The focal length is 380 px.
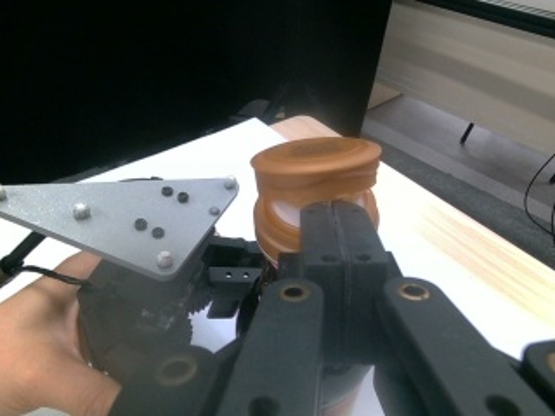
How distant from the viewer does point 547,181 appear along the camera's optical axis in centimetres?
153.8

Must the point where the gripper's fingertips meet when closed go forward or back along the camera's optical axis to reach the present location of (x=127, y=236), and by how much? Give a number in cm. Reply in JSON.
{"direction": "forward", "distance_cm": 2.1}

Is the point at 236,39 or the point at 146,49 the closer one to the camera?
the point at 146,49

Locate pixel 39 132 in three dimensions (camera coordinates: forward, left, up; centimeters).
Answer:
(92.2, 56.7, 18.0)

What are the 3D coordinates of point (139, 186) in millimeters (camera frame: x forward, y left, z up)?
(148, 53, 8)

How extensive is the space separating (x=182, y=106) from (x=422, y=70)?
970mm

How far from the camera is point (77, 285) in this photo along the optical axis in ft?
0.587

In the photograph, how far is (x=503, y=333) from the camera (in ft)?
1.086

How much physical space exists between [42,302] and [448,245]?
15.85 inches

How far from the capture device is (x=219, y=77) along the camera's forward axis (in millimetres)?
1125

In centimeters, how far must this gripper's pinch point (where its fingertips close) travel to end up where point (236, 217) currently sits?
34.1

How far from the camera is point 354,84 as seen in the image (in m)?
1.383

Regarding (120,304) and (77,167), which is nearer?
(120,304)

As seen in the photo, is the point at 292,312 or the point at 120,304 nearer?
the point at 292,312

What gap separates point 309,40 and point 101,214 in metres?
1.198

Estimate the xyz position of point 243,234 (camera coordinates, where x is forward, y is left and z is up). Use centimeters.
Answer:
(42.7, 3.7, -3.0)

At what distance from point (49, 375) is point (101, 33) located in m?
0.896

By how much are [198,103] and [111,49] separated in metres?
0.291

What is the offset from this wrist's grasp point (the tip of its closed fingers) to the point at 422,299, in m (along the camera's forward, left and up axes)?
(-0.044, -0.012, -0.010)

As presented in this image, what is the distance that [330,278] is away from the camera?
8.0cm

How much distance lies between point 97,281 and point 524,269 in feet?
1.411

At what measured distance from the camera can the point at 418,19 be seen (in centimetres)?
139.8

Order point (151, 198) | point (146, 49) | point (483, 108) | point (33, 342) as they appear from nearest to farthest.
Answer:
point (151, 198) < point (33, 342) < point (146, 49) < point (483, 108)

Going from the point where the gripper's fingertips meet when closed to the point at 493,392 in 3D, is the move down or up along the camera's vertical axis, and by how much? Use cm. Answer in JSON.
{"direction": "down", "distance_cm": 1.7}

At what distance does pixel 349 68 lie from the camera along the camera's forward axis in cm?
132.7

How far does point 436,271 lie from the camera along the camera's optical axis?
0.383 metres

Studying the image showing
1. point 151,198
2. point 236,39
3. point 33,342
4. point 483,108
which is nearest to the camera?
point 151,198
